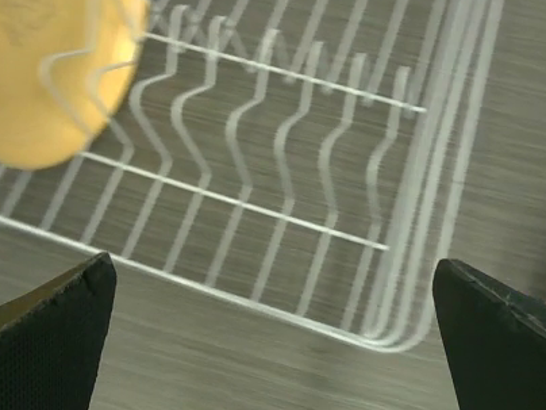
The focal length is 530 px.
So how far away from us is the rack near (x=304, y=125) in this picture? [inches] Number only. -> 15.9
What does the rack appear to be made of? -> White-coated metal wire
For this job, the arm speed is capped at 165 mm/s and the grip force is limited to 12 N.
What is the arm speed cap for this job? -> 165 mm/s
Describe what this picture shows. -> A white wire dish rack holding a rounded yellow-orange item sits on a grayish-brown surface, with two dark gripper fingers at the lower corners.
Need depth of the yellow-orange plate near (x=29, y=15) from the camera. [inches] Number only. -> 12.6
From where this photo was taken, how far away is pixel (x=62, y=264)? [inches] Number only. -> 14.5
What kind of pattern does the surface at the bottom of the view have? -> It has a faint, streaky grain like that of wood.
